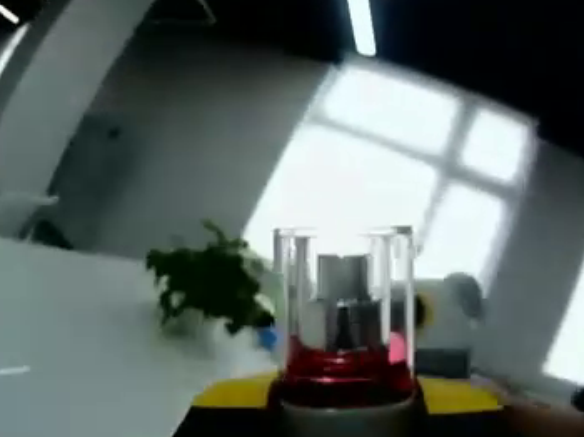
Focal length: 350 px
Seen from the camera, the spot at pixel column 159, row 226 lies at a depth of 111.9 in.
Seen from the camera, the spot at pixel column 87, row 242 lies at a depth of 118.0 in.
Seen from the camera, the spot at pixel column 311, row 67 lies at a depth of 110.1 in.
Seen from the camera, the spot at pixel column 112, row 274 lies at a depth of 47.5 in.
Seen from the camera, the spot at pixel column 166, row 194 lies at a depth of 113.3 in.
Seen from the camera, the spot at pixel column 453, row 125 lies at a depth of 94.8 in.
